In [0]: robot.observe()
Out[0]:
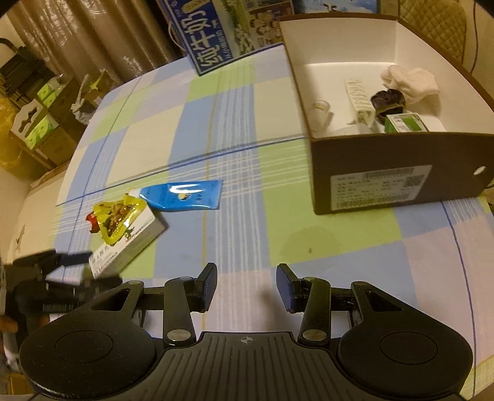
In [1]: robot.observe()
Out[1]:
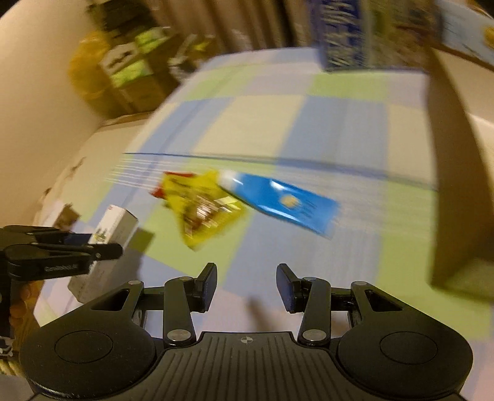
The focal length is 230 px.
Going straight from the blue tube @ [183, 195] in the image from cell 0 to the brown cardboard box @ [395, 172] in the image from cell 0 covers 0.26 m.
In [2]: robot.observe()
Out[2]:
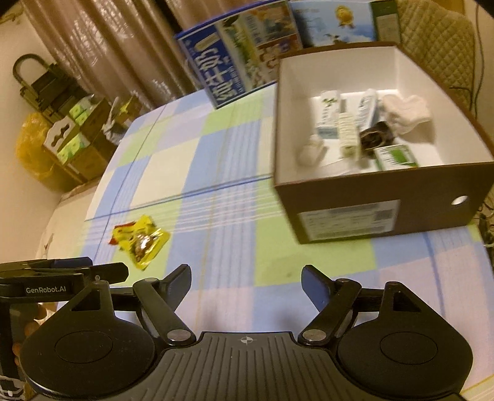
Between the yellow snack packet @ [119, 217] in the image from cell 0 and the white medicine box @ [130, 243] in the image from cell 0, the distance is 0.05 m.
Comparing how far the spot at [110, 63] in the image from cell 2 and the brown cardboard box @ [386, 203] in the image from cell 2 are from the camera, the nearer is the brown cardboard box @ [386, 203] in the image from cell 2.
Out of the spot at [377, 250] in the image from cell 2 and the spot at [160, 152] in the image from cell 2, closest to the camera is the spot at [377, 250] in the image from cell 2.
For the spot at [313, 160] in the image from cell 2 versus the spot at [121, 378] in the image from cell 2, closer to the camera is the spot at [121, 378] in the image from cell 2.
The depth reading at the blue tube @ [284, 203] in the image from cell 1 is 0.25 m.
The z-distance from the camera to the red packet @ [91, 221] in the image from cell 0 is 0.31 m.
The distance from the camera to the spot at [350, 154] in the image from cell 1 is 0.27 m.
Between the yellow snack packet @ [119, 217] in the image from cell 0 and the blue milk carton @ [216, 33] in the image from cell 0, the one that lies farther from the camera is the blue milk carton.
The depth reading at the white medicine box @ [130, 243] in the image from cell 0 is 0.27 m.
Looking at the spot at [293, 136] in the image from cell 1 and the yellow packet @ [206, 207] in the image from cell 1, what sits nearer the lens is the yellow packet @ [206, 207] in the image from cell 1.
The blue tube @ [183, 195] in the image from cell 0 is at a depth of 0.31 m.
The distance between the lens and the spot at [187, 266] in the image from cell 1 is 0.25 m.
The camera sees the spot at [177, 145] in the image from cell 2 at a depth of 0.53 m.
